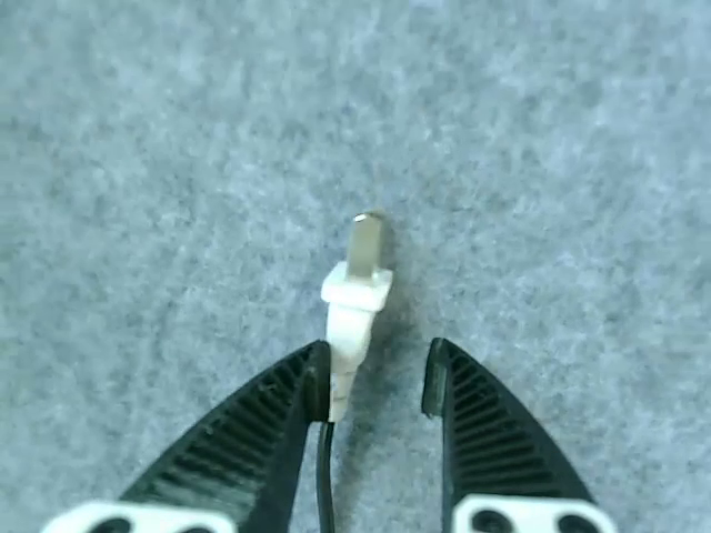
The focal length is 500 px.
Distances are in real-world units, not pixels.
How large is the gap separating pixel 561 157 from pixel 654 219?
0.092ft

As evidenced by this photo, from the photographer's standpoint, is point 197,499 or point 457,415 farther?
point 457,415

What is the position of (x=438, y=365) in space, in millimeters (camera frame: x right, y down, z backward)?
(17, 23, -116)

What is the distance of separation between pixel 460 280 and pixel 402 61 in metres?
0.056

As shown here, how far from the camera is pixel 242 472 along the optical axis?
0.280 ft

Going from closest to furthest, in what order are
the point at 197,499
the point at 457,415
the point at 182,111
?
1. the point at 197,499
2. the point at 457,415
3. the point at 182,111

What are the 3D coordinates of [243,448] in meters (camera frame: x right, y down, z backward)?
(-0.022, 0.033, -0.091)

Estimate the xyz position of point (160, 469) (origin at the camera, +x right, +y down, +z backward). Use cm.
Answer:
(-3.5, 3.4, -8.6)

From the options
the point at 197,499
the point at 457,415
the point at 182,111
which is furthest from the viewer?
the point at 182,111

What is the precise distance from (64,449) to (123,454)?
19 mm

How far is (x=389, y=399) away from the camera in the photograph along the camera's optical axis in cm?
14.4

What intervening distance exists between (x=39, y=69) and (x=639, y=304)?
162 millimetres

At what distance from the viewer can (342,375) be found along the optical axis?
12.5cm

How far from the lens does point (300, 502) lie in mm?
160

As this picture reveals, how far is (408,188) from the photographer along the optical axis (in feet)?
0.413

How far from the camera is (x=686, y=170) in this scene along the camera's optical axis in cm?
11.9

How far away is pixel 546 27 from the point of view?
113 mm

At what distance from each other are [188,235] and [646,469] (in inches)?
5.70

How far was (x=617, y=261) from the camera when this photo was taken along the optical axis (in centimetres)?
12.7

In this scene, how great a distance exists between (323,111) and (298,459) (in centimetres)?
8.0

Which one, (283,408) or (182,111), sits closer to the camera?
(283,408)

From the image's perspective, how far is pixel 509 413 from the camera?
0.326 feet
